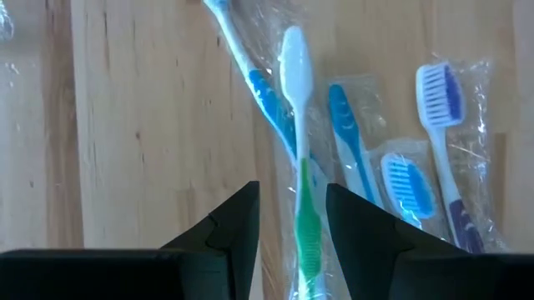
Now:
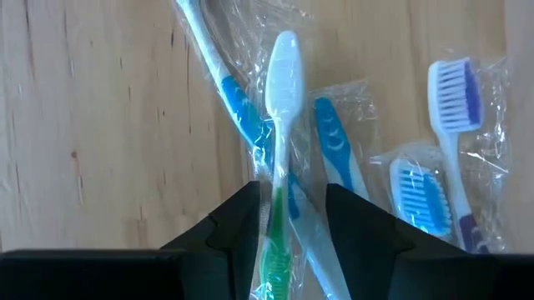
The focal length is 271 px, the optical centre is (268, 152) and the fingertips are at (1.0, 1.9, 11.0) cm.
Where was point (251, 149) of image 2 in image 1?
[275, 129]
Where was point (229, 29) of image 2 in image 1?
[253, 30]
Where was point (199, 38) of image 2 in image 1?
[229, 38]
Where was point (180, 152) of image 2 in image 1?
[222, 134]
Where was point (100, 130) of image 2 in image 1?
[158, 116]
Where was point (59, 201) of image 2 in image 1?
[126, 174]
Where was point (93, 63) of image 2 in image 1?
[154, 63]
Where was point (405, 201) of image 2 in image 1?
[394, 188]
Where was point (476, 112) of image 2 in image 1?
[458, 109]
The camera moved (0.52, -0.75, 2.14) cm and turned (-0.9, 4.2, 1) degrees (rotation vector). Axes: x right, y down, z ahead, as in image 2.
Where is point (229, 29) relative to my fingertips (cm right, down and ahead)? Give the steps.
In image 1: (253, 30)
Lens distortion: small
Without the rotation = (253, 30) rotated by (0.9, -4.2, -1) degrees = (231, 24)
Disparity in y = 24 - 29 = -5 px, too small to triangulate
Estimated depth ≈ 11.1 cm
Right of the camera = (x - centre x) * depth / focal length = (229 - 268) * 11.1 / 271 = -1.6 cm
Down from the camera = (y - centre y) * depth / focal length = (29 - 152) * 11.1 / 271 = -5.0 cm
Offset = (right, down, depth) - fingertips = (-1.6, -5.0, 11.1) - (1.0, 1.9, 11.0) = (-2.6, -6.9, 0.1) cm
Between the fingers? no
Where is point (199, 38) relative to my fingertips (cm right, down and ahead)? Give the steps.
In image 1: (229, 38)
Lens distortion: small
Without the rotation = (229, 38) rotated by (0.9, -4.2, -1) degrees = (206, 32)
Disparity in x = 206 - 199 = 7 px, too small to triangulate
Estimated depth ≈ 10.8 cm
Right of the camera = (x - centre x) * depth / focal length = (199 - 268) * 10.8 / 271 = -2.7 cm
Down from the camera = (y - centre y) * depth / focal length = (38 - 152) * 10.8 / 271 = -4.5 cm
Offset = (right, down, depth) - fingertips = (-2.7, -4.5, 10.8) - (1.0, 1.9, 11.0) = (-3.7, -6.4, -0.2) cm
Between the fingers? no
